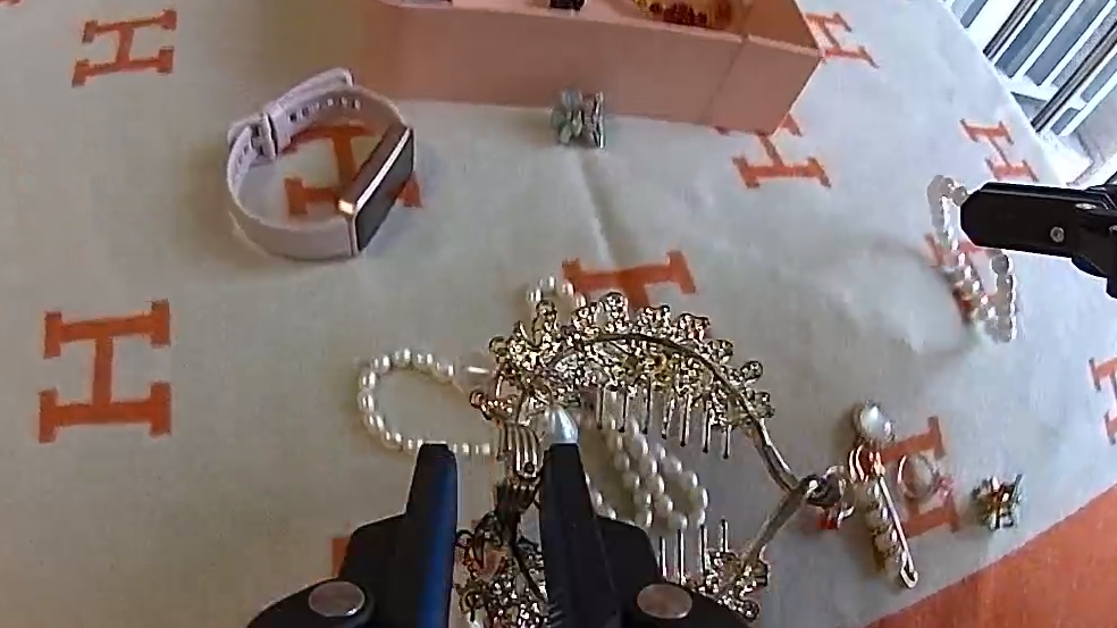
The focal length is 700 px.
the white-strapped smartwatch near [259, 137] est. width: 6.4 cm.
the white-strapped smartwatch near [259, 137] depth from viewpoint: 23.0 cm.
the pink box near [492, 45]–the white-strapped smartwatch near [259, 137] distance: 8.8 cm.
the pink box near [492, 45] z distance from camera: 23.8 cm.
